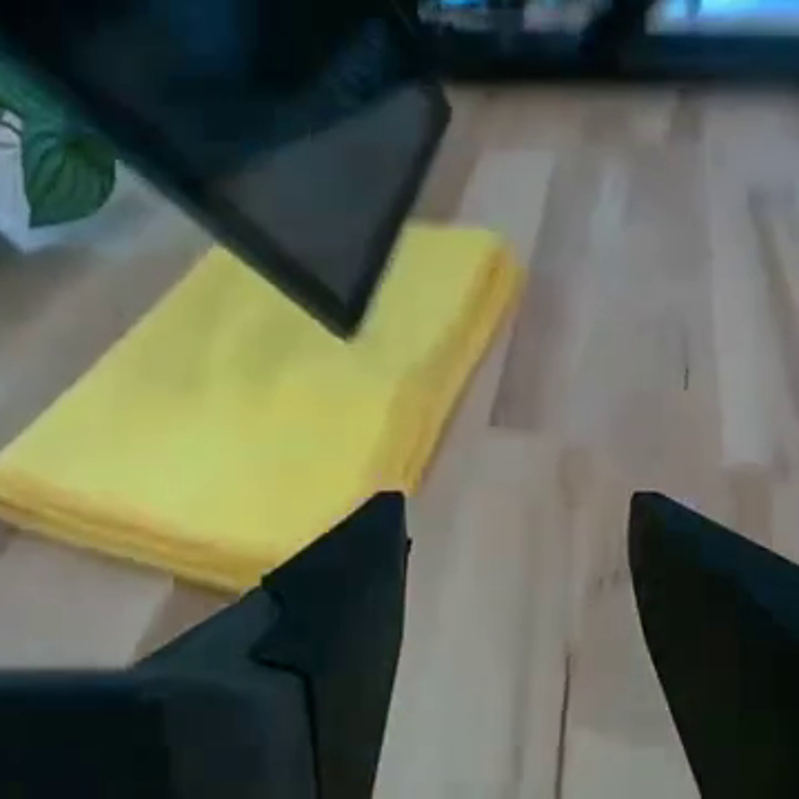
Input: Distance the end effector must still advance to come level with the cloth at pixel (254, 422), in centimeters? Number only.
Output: 15.7
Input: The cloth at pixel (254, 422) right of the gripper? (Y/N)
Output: N
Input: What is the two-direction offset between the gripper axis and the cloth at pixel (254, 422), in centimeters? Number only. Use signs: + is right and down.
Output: [-8.8, 4.3]
